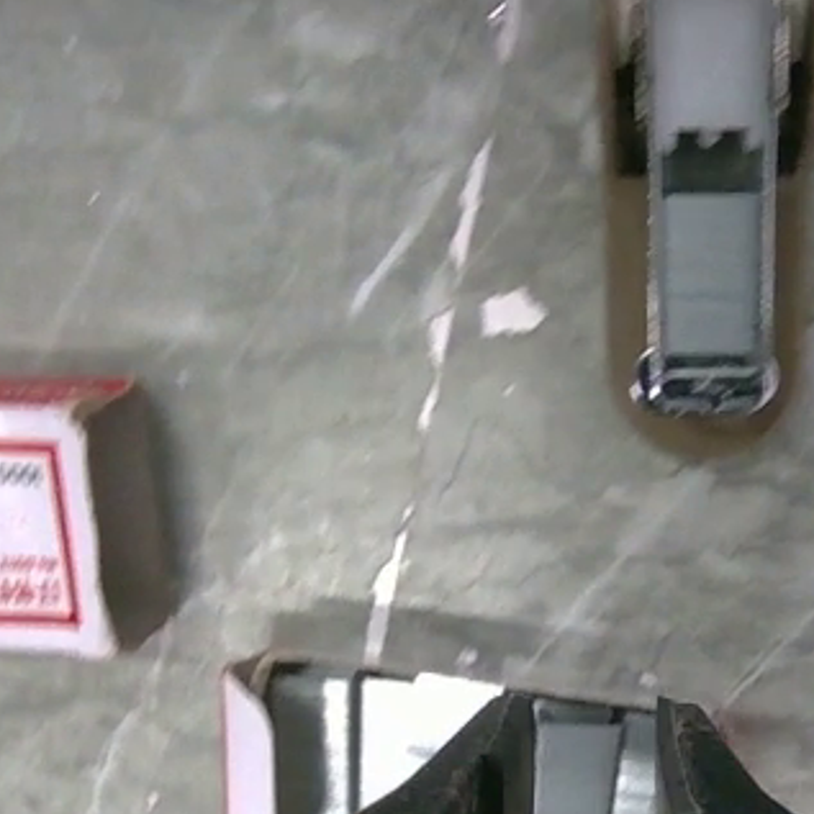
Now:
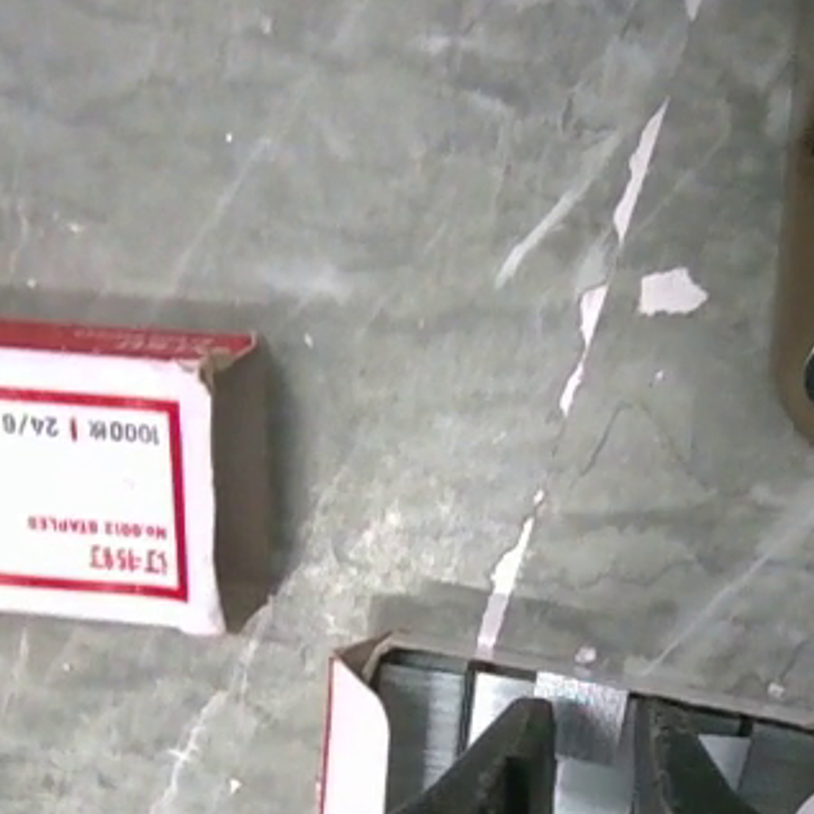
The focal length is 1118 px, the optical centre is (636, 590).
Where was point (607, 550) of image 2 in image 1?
[477, 557]
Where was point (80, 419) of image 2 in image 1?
out of view
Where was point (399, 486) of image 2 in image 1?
[278, 509]
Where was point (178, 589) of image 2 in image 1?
[71, 616]
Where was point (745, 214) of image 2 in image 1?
[572, 236]
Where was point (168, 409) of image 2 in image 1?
[48, 450]
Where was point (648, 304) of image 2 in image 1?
[491, 325]
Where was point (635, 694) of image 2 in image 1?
[512, 691]
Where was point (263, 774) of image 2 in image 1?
[178, 786]
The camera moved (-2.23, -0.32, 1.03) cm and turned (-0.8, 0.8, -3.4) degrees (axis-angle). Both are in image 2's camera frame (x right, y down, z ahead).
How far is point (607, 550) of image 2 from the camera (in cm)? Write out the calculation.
In image 1: (477, 557)
Lens distortion: small
Corrected for the turn = (477, 557) rotated by (0.8, -0.8, 3.4) degrees = (464, 531)
Shift in x = 464 − 607 = -143 px
Pixels from centre = 464 − 636 = -172 px
Depth = (focal length × move right − pixels from centre × move ahead) ÷ shift = (1118 × (-2.23) − (-172) × 1.03) ÷ (-143) = (-2493.14 − (-177.16)) ÷ (-143) = -2315.98 ÷ (-143) = 16.2 cm
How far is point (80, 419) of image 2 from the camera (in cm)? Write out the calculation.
In image 1: out of view, so can't triangulate
Estimated depth ≈ 14.1 cm
